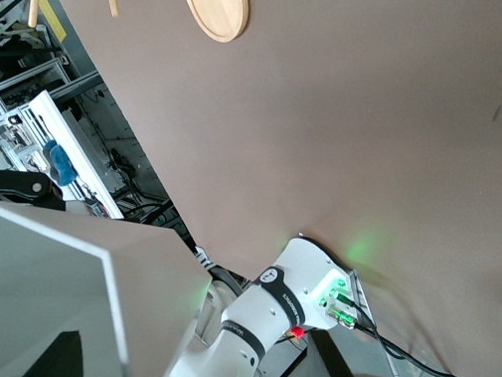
Give the end-effector-frame move to the cup near (10,294), all three parts. Use centimeters. 8.7 cm left, 1.2 cm up, 1.8 cm forward
